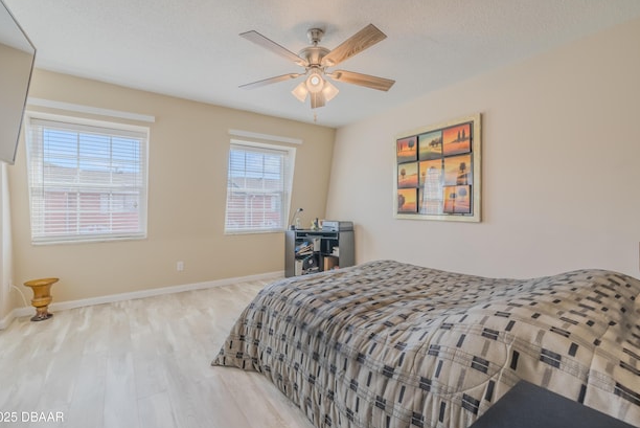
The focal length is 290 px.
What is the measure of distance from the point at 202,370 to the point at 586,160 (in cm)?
342

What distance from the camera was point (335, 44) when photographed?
2468 mm

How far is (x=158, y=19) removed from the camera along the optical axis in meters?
2.12

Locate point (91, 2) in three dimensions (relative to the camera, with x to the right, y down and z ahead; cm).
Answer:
(-156, -144, 195)

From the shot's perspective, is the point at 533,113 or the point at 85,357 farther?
the point at 533,113

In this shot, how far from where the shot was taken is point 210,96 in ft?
11.9

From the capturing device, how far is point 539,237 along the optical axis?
2.72 metres

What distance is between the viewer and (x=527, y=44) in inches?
98.8

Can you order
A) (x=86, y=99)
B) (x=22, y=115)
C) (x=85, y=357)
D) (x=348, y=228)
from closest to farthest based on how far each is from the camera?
(x=22, y=115) < (x=85, y=357) < (x=86, y=99) < (x=348, y=228)

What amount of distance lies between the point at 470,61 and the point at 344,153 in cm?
243

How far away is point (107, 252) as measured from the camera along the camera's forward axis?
3.43 meters

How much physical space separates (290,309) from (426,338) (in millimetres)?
881

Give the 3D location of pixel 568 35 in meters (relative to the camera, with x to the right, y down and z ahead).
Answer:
(2.00, -1.44, 2.39)

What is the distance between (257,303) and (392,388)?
118cm

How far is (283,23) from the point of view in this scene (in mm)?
2174

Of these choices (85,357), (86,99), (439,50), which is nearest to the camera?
(85,357)

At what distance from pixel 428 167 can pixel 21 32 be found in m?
3.63

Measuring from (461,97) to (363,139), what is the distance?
1.59m

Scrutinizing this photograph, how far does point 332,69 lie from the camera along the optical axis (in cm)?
295

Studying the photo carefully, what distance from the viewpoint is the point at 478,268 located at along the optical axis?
10.3ft

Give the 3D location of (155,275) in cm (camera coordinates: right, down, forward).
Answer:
(-215, 80, 374)

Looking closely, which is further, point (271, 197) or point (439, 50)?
point (271, 197)

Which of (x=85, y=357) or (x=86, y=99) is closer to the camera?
(x=85, y=357)
